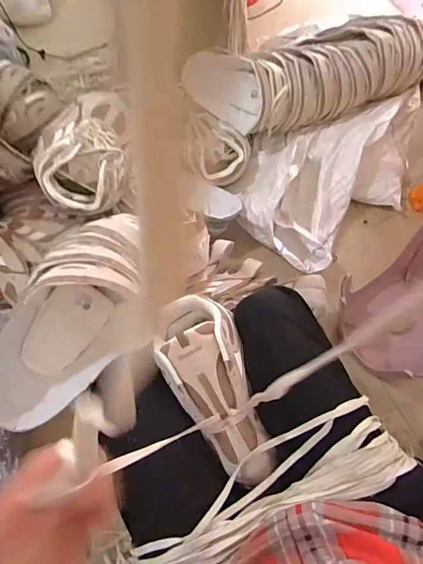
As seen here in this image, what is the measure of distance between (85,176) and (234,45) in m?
0.65

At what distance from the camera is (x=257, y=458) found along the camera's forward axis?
49.5 centimetres

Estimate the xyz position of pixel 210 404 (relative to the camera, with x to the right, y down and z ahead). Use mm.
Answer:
(-1, 156, 505)

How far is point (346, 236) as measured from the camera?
1.08m

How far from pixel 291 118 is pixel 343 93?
0.441 feet

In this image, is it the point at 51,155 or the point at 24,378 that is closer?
the point at 24,378

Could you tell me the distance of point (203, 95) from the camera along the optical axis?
1.12 m

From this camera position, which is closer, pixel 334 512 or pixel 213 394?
pixel 334 512

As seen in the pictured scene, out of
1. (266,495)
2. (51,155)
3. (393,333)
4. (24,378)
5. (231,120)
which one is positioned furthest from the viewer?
(231,120)

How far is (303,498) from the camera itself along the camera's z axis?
44.4 centimetres

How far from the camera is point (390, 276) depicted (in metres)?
0.98

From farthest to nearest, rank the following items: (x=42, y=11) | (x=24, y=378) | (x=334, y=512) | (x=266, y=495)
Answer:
(x=42, y=11), (x=24, y=378), (x=266, y=495), (x=334, y=512)

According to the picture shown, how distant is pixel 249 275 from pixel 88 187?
368 mm

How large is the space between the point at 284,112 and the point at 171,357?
75.6 centimetres

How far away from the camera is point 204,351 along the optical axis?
1.689ft

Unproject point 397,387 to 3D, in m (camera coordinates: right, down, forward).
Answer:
(0.416, 0.238, 0.888)

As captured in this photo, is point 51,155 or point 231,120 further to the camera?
point 231,120

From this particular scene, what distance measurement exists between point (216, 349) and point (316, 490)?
20.1 centimetres

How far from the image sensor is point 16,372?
53.6 cm

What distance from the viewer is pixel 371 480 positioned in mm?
440

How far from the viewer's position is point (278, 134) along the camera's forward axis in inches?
41.96

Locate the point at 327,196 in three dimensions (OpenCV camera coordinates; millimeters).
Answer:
(291, -210, 1031)

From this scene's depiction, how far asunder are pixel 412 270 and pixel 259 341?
0.52m
